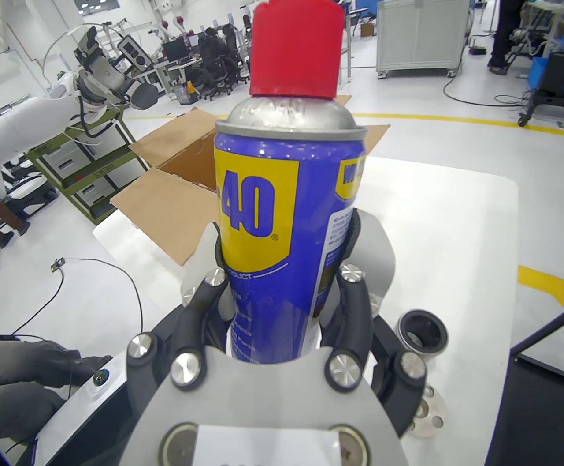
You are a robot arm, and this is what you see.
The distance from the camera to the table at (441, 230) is 37.6 cm.
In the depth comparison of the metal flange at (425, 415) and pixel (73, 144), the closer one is the metal flange at (425, 415).
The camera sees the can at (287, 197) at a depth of 7.4 cm.
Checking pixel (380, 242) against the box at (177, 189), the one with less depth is pixel (380, 242).
